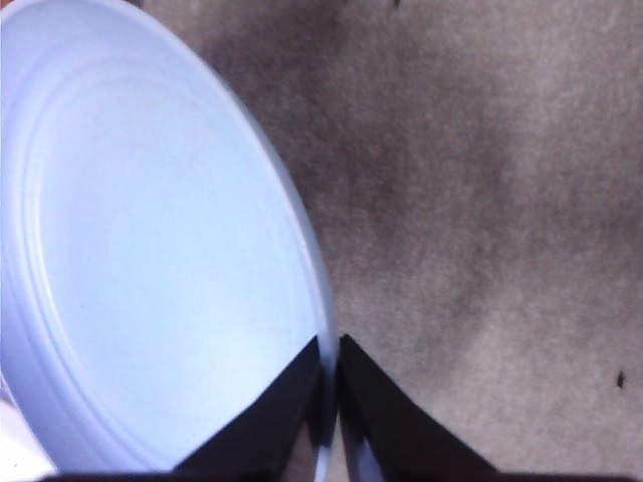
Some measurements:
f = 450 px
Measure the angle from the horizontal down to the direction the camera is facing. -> ~63 degrees.
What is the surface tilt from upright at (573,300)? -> ~90 degrees.
